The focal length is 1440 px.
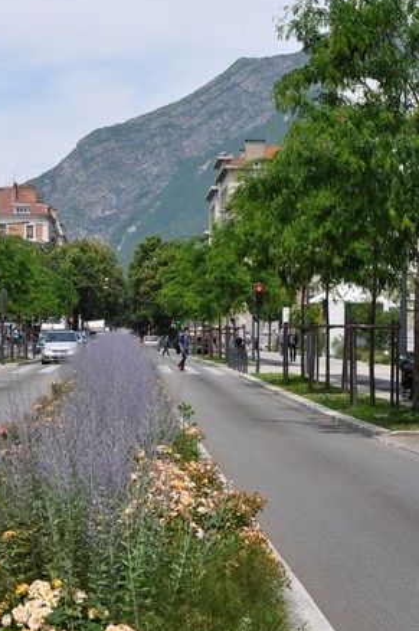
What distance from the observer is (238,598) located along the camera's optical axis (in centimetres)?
689

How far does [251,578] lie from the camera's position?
25.3 feet

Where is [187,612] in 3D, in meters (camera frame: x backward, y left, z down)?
(-6.35, 0.10, 1.30)

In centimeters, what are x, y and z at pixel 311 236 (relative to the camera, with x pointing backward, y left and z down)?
(-3137, -222, -171)

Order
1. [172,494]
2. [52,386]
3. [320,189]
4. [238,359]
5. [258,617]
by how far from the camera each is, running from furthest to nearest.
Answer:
[238,359], [320,189], [52,386], [172,494], [258,617]

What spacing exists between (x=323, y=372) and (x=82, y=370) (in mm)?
42782

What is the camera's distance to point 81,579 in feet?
23.0

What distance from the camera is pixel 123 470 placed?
7.99m

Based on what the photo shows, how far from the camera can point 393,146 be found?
24551 mm

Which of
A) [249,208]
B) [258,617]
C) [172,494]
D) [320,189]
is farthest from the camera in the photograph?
[249,208]

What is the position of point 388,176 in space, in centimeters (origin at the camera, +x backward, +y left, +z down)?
(-2476, -306, -239)

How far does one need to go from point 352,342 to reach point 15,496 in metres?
23.6

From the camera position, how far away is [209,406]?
33.3 m

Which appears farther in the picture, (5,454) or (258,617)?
(5,454)

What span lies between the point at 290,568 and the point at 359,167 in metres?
15.2

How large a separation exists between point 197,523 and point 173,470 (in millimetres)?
863

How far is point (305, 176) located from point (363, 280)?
1132 cm

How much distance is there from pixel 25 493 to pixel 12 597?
1415mm

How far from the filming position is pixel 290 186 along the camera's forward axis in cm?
2805

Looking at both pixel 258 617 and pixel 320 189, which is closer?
pixel 258 617

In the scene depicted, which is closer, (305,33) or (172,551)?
(172,551)

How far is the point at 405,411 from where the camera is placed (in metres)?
27.3

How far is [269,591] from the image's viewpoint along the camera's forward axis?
768 cm
